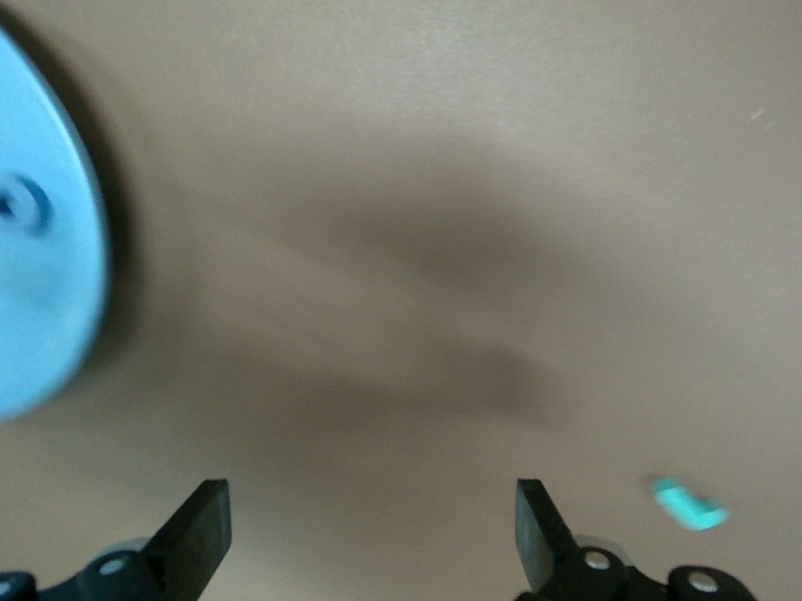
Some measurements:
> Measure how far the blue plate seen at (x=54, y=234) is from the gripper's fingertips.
171 mm
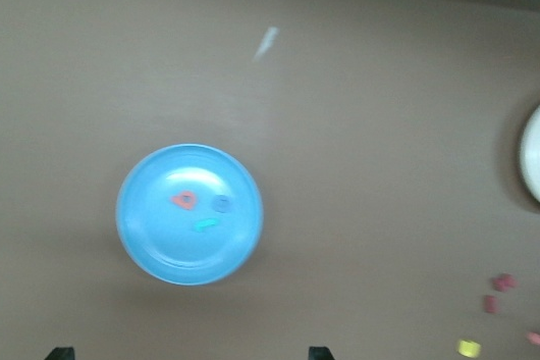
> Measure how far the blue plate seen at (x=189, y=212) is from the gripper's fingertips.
405 mm
